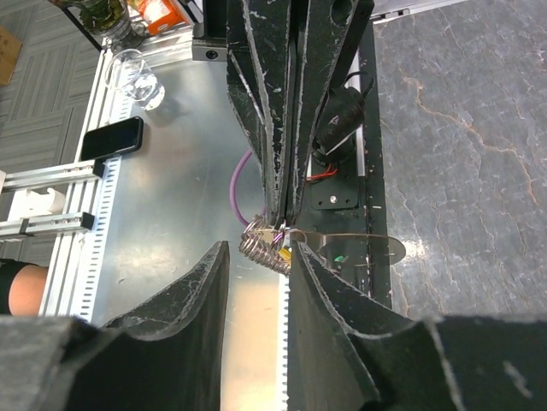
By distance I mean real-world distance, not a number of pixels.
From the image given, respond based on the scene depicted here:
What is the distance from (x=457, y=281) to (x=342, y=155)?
0.23m

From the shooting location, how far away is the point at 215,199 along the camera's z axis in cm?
62.3

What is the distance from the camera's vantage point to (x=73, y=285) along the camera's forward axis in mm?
659

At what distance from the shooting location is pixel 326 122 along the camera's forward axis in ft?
1.49

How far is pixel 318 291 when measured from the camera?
0.09 meters

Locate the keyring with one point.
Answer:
(259, 247)

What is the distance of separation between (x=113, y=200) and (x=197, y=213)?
191 millimetres

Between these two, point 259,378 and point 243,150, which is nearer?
point 259,378

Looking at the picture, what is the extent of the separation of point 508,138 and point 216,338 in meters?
0.55

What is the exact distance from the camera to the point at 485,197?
1.620 ft

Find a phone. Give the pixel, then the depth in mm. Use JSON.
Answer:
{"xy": [111, 139], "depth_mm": 736}

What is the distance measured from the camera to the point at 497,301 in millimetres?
450

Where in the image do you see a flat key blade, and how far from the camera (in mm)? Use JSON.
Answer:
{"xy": [358, 243], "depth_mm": 526}

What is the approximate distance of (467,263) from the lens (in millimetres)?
475

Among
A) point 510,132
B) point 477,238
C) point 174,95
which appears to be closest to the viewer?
point 477,238

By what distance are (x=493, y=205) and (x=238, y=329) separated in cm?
38.9

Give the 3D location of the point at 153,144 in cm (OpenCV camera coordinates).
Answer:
(-23.4, -11.9, 71.1)

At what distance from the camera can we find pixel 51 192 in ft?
2.41

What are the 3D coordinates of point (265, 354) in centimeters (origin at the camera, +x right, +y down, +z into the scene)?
(-1.2, 20.9, 51.4)

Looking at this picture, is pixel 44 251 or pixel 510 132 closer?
pixel 510 132
